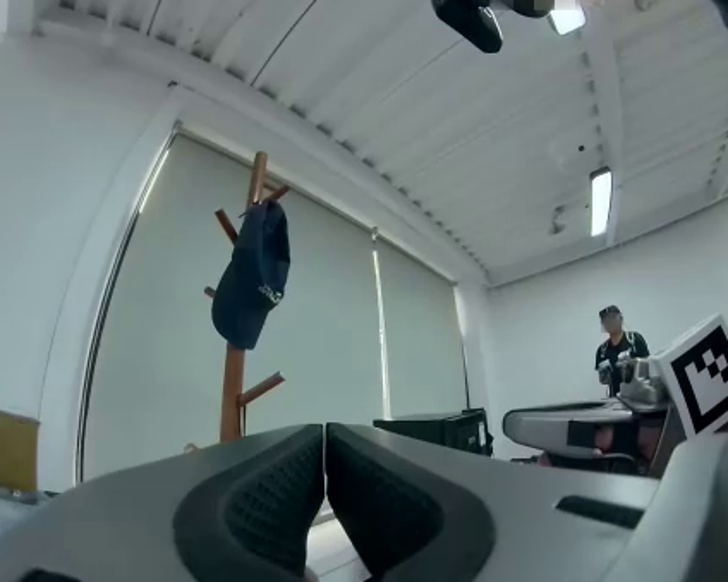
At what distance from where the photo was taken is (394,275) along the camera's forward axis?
8.355ft

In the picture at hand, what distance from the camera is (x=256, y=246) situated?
407 millimetres

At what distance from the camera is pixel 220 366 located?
1091 mm

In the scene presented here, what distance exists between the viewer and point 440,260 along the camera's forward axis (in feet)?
10.594

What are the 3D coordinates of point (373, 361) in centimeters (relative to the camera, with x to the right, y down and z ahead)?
(7.8, 53.5, 193.8)

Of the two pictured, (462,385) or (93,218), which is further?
(462,385)

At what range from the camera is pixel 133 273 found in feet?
2.933

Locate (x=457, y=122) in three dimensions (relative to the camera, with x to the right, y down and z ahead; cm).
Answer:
(76.7, -132.2, 184.3)

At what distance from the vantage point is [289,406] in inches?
51.09

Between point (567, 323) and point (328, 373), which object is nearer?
point (328, 373)

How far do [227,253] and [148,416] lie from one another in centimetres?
91.2

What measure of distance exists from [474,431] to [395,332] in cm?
127.2

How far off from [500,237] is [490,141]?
163.4 cm

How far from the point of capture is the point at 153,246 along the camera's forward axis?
3.278ft

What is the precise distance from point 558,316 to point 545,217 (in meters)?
1.465

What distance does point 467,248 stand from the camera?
3.562 m

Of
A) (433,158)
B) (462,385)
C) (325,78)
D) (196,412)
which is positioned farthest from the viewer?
(462,385)
